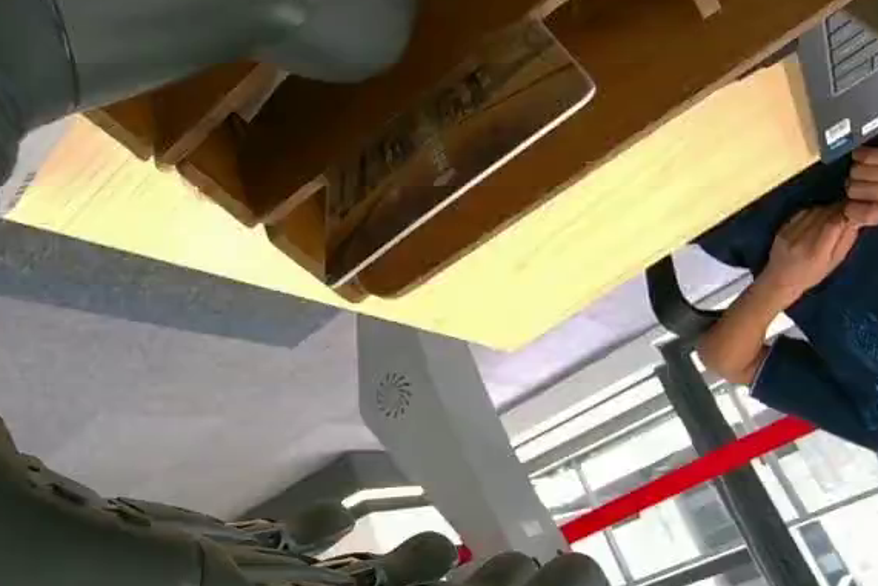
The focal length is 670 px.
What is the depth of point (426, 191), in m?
0.112
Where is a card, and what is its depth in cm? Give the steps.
Location: (452, 134)
Edge pixels: (326, 229), (566, 50)
Apparent size = sqrt((566 - 326)^2 + (229 - 50)^2) = 299 px
Actual size: about 5.3 cm
Distance from the camera = focal length * actual size / apparent size = 670 * 5.3 / 299 = 11.9 cm
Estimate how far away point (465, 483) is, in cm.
128.1
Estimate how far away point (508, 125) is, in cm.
10.7
